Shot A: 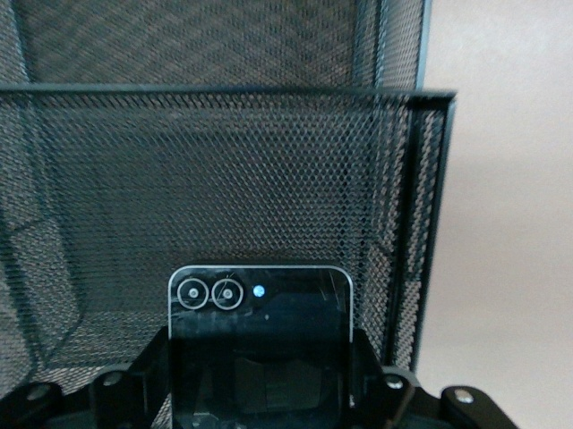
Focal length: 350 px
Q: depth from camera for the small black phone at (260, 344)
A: The small black phone at (260, 344) sits about 14.0cm away.
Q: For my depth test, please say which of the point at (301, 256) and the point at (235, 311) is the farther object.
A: The point at (301, 256) lies farther out.
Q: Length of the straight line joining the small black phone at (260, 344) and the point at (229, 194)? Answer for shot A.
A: About 16.4cm, straight-line.
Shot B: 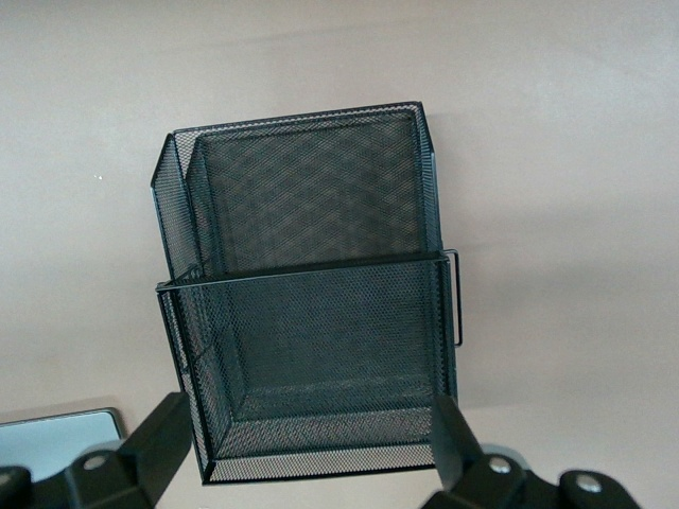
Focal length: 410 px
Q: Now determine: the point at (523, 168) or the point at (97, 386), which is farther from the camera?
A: The point at (97, 386), by depth.
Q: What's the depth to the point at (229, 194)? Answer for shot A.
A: It's 28.4cm away.
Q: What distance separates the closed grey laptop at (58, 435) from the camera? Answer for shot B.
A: About 55.5cm from the camera.
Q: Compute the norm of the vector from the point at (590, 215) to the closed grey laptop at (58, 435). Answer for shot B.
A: I'd say 73.9cm.
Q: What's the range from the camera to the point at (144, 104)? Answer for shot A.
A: 14.0cm or so.
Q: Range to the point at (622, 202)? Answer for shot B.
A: Maybe 46.7cm.
